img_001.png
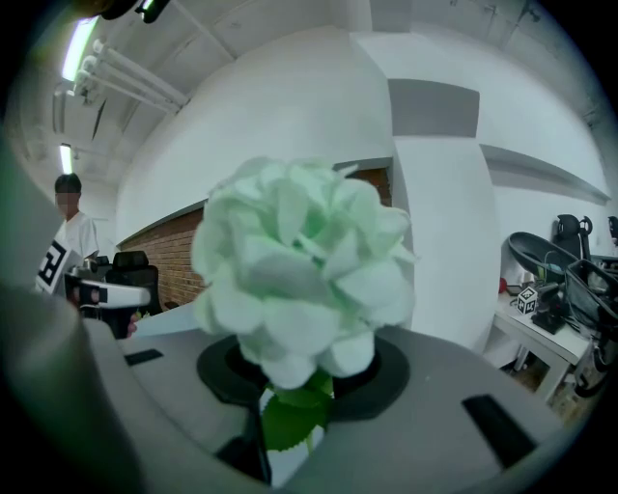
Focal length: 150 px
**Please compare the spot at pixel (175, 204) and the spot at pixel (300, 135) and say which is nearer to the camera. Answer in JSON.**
{"answer": "spot at pixel (300, 135)"}

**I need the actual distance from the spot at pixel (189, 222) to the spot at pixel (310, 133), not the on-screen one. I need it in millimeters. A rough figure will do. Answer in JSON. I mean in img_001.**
{"answer_mm": 1140}

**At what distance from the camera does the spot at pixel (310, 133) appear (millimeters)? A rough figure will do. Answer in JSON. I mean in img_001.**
{"answer_mm": 579}

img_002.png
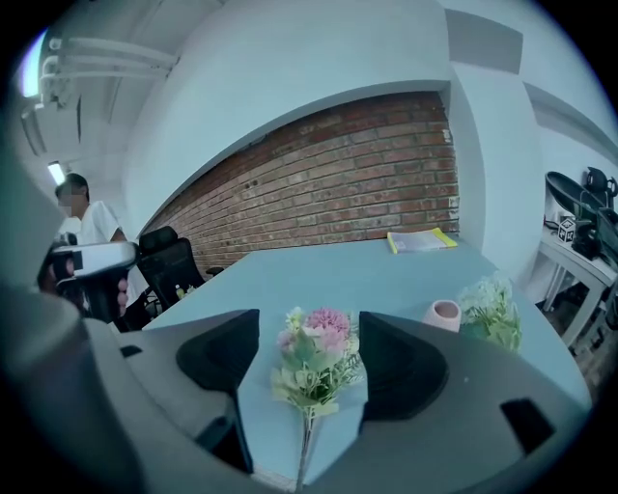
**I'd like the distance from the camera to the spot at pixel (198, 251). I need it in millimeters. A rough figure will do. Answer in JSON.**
{"answer_mm": 1366}

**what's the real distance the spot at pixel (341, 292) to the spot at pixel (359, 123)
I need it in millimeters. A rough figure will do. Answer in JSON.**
{"answer_mm": 712}

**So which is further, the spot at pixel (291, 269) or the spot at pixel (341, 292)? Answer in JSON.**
{"answer": "spot at pixel (291, 269)"}

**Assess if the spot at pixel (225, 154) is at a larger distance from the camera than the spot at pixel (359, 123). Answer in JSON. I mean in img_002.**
{"answer": true}

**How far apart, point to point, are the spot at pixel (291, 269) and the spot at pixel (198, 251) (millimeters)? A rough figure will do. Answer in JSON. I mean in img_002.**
{"answer_mm": 1344}

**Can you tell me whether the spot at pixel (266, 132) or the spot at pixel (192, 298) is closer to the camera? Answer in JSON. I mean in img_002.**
{"answer": "spot at pixel (192, 298)"}

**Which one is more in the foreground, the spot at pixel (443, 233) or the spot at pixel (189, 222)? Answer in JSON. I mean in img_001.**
{"answer": "spot at pixel (443, 233)"}

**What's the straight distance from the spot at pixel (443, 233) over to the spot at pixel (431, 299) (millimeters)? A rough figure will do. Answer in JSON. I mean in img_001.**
{"answer_mm": 234}

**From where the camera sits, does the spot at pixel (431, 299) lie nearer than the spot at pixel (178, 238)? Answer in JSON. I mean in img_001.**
{"answer": true}

